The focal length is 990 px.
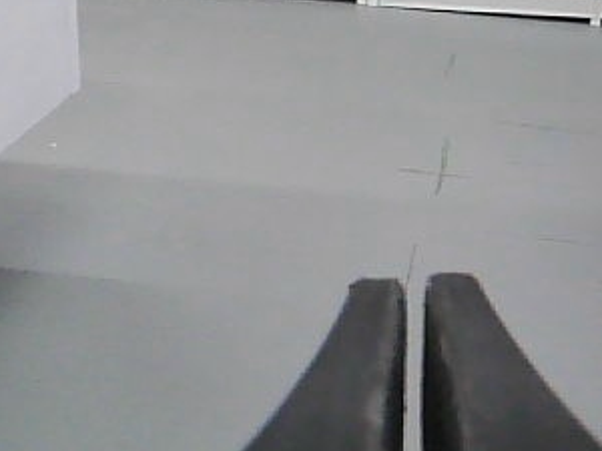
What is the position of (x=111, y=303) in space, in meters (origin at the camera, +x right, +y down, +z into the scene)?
(-0.344, 0.139, 1.917)

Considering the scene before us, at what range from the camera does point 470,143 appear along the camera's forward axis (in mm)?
2639

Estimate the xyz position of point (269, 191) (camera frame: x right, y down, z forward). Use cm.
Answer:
(-7.2, -8.0, 234.9)

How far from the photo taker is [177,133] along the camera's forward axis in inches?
104.39

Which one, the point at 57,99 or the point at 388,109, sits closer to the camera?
the point at 57,99

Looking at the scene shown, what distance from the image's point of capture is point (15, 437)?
1595mm

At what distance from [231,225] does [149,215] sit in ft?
0.61

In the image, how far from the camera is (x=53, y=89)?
1880 millimetres

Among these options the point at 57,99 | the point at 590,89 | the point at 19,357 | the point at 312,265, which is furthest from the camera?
the point at 590,89

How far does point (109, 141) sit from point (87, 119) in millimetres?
173

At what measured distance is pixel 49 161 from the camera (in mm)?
2480

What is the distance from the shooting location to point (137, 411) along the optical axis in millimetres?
1647

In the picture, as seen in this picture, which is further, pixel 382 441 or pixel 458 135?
pixel 458 135

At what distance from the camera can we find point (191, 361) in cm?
176.4

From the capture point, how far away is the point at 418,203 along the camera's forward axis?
7.600ft

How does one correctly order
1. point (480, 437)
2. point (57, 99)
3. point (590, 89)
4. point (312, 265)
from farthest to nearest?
point (590, 89)
point (312, 265)
point (57, 99)
point (480, 437)

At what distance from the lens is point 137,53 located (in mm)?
3232

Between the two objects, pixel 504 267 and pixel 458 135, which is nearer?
pixel 504 267

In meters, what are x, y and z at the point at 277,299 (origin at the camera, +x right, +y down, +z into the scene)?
(-0.042, 0.139, 1.940)

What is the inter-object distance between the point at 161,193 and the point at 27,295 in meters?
0.48

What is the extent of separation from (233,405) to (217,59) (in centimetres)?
176.4

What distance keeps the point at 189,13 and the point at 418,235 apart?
1.83m

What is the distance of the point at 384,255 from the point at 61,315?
641 millimetres
